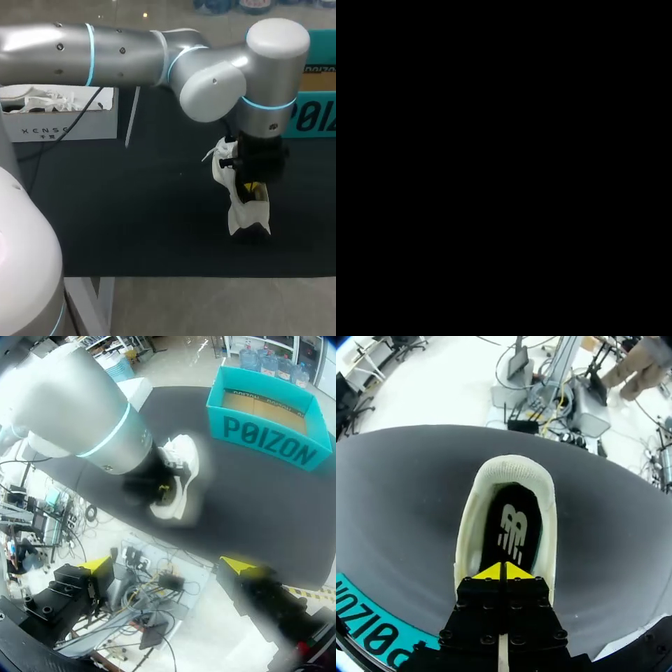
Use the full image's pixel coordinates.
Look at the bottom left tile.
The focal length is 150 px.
Query: Checking: how far is the teal shoebox seen at column 269, row 429 from my camera right now? Measure in inches.
Result: About 11.6 inches.
Query: Distance from pixel column 78, row 441 to the teal shoebox seen at column 269, row 429? Measure in inches.
Result: About 17.0 inches.
Query: Is pixel column 145, row 403 less than 40 inches out from the lens? Reply YES or NO.
Result: YES.
Query: Tell me the distance from the camera to pixel column 222, row 508. Measure in inches.
Result: About 16.7 inches.
Query: How much further from the lens than pixel column 261, row 483 is pixel column 101, row 612? Measure in inches.
Result: About 21.2 inches.
Query: What depth would a depth sensor at the camera report for pixel column 185, row 537? Measure in inches.
Result: About 17.6 inches.
Query: Of pixel column 78, row 441 and pixel column 193, row 529, which has the smaller depth?
Result: Pixel column 78, row 441.
Query: Pixel column 145, row 403 to pixel column 185, row 537, how far? Measure in inches.
Result: About 25.9 inches.
